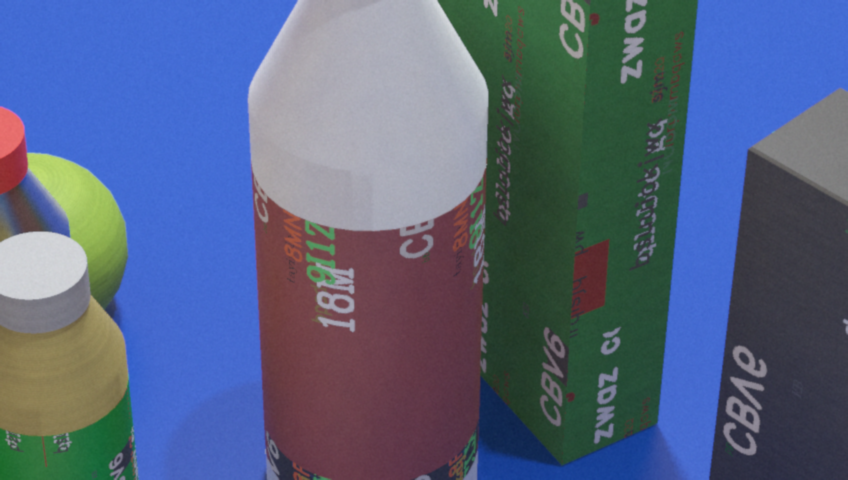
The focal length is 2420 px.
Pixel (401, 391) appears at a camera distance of 72.5 centimeters.
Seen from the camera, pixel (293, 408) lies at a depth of 74.0 centimeters.
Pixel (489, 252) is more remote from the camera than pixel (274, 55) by 10.7 centimeters.
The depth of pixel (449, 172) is 68.1 centimeters.
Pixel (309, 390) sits 73.0 centimeters from the camera.
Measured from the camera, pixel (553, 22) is 70.0 centimeters away.
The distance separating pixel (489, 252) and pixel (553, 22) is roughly 11.3 centimeters.
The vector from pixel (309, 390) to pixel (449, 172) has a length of 9.1 centimeters.
